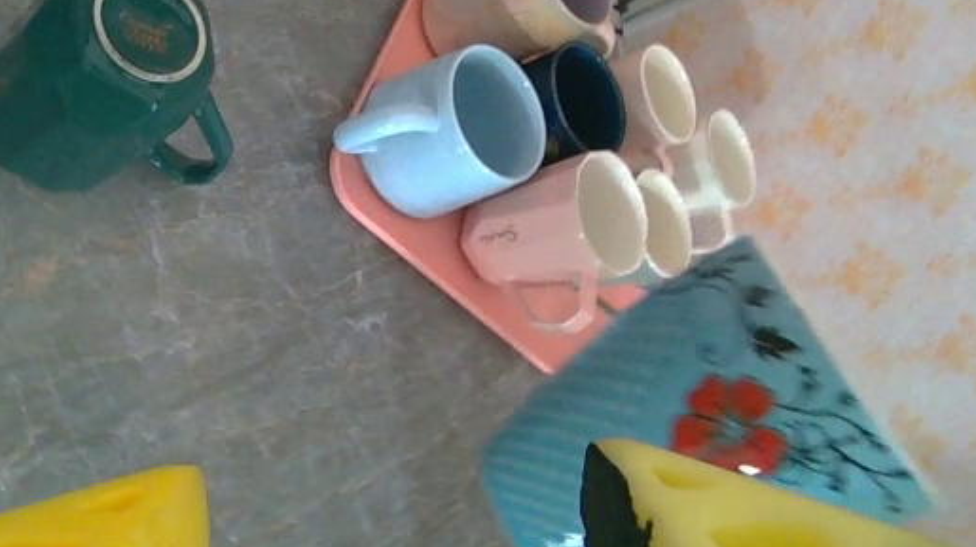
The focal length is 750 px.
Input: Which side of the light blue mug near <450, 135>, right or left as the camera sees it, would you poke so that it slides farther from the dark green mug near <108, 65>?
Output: left
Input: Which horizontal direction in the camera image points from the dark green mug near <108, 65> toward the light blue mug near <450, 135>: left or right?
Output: right
